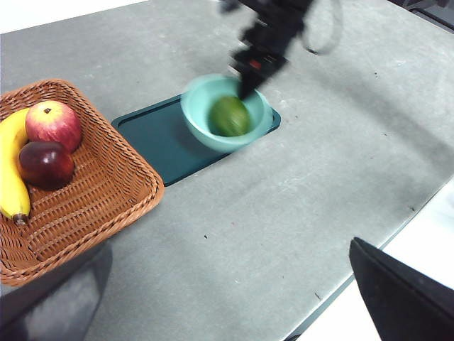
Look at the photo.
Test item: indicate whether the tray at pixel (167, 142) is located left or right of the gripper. left
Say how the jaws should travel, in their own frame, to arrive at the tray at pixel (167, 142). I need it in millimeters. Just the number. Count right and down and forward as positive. [-108, 70, 403]
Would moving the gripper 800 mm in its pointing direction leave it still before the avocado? No
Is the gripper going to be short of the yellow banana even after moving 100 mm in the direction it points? Yes
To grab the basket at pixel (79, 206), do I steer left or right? left
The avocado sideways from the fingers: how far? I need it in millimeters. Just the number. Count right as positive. -3
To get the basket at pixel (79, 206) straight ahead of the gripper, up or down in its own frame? down
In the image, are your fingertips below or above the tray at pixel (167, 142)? Below
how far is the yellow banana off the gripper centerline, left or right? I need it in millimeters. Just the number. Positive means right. -275
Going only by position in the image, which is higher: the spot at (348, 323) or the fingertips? The fingertips
